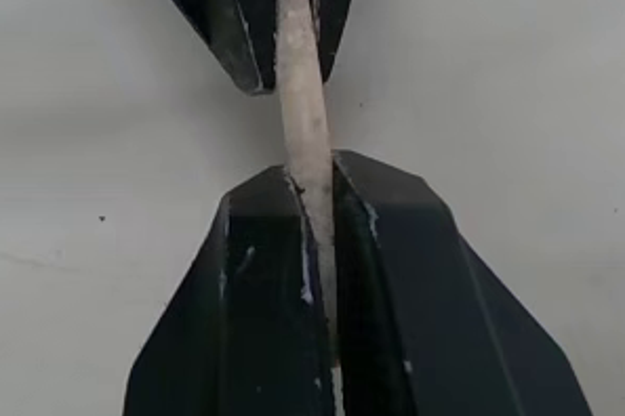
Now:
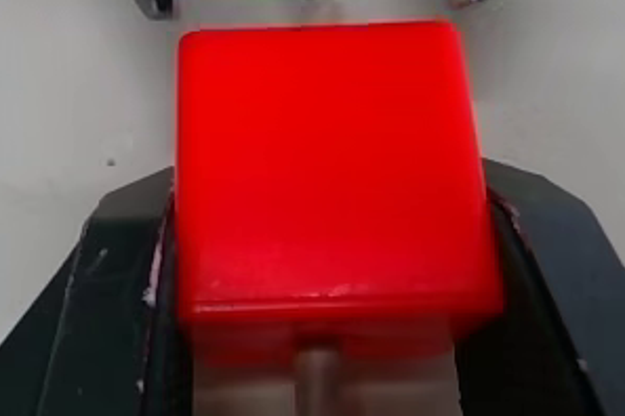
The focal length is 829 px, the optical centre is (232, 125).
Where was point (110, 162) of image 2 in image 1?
[103, 220]
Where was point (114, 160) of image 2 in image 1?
[106, 218]
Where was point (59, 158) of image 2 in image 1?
[62, 218]
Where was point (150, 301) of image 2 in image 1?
on the gripper
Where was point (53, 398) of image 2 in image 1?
on the gripper
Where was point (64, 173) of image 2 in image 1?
[68, 231]
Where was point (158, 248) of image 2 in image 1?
on the gripper
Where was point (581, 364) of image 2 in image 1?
on the gripper
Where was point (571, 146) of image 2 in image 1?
[483, 153]
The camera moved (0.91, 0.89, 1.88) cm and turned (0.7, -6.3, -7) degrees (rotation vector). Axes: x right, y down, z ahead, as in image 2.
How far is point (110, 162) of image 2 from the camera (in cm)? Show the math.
Same point in image 1: (103, 220)
Lens distortion: small
With the camera's turn undone = (103, 220) rotated by (-0.7, 6.3, 7) degrees = (184, 218)
Disparity in x = 184 - 110 = 74 px
Pixels from centre = 184 - 232 = -48 px
Depth = (focal length · move right - pixels from centre · move ahead) / disparity = (829 · 0.91 - (-48) · 1.88) / 74 = (754.39 - (-90.24)) / 74 = 844.63 / 74 = 11.4 cm
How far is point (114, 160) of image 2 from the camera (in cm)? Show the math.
Same point in image 1: (106, 218)
Lens distortion: small
With the camera's turn undone = (106, 218) rotated by (-0.7, 6.3, 7) degrees = (187, 217)
Disparity in x = 187 - 114 = 73 px
Pixels from centre = 187 - 232 = -45 px
Depth = (focal length · move right - pixels from centre · move ahead) / disparity = (829 · 0.91 - (-45) · 1.88) / 73 = (754.39 - (-84.6)) / 73 = 838.99 / 73 = 11.5 cm
